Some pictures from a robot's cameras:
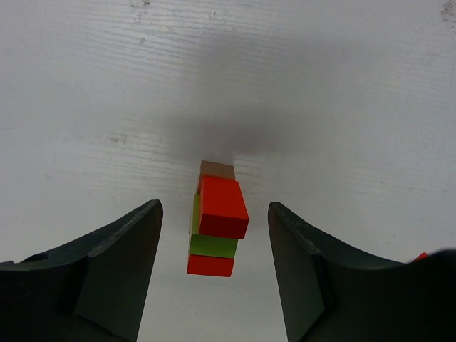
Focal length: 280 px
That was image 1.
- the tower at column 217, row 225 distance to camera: 0.144 m
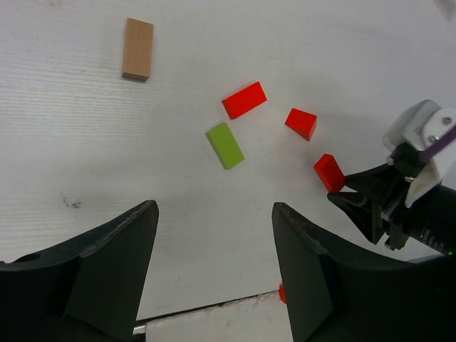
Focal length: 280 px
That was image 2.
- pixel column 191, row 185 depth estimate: 0.322 m
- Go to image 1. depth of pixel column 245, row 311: 0.267 m
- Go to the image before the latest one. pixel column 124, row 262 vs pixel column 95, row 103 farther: pixel column 95, row 103
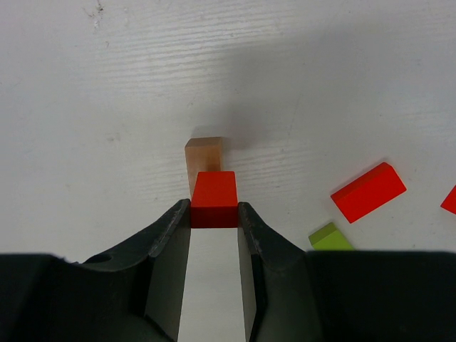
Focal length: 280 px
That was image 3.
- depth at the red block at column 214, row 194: 0.153 m
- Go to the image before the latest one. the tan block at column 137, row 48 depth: 0.258 m
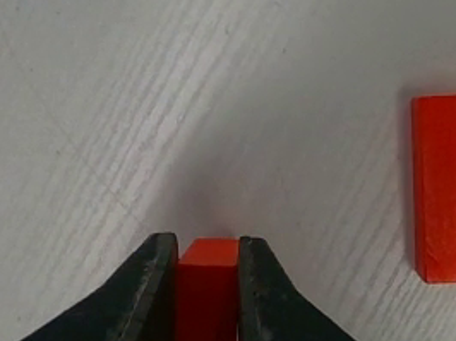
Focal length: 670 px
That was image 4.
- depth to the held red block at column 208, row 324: 0.131 m
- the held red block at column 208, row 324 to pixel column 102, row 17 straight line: 0.096 m
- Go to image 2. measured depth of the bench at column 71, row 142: 0.267 m
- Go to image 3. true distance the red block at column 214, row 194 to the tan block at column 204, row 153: 0.050 m
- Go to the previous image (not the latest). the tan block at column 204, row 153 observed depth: 0.195 m
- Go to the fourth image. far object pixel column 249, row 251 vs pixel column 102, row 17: pixel column 102, row 17
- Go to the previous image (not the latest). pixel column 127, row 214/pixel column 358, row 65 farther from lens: pixel column 127, row 214
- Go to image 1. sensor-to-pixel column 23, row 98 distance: 0.183 m
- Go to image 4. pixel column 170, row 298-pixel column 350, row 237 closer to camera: pixel column 170, row 298
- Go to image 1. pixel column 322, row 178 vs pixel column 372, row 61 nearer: pixel column 372, row 61
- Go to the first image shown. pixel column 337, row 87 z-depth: 0.191 m
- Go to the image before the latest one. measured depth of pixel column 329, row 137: 0.211 m
